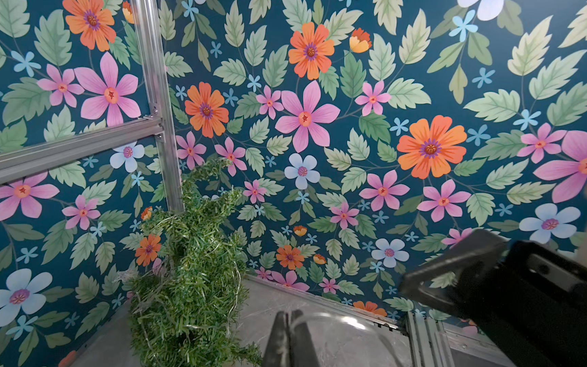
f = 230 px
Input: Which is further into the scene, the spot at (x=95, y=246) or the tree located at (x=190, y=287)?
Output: the spot at (x=95, y=246)
